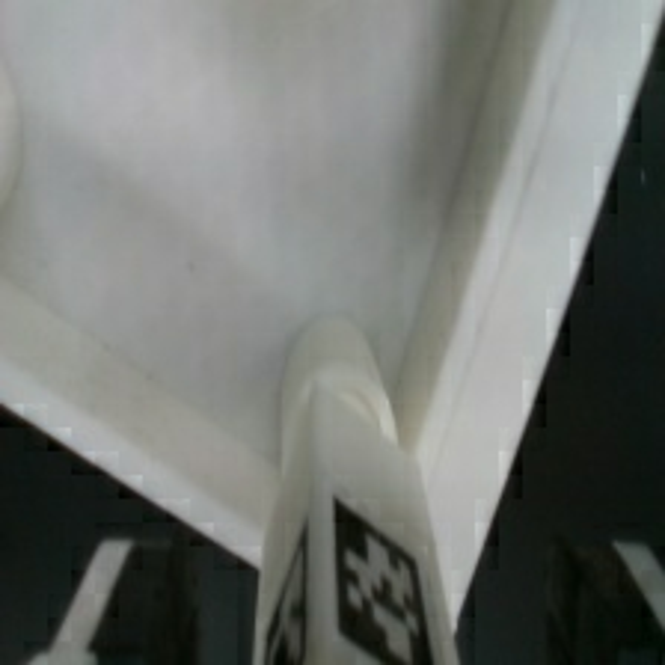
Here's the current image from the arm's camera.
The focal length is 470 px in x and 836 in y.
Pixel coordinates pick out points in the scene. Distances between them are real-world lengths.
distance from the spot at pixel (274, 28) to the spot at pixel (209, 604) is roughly 11.1 cm
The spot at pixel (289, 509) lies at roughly 10.5 cm from the camera.
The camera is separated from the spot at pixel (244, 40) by 13.5 cm.
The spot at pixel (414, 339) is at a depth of 15.2 cm.
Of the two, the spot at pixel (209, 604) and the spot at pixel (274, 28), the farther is the spot at pixel (209, 604).
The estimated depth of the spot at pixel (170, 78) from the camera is 13.4 cm.
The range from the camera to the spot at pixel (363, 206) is 14.7 cm.
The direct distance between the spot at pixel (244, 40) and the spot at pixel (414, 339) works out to 7.3 cm.
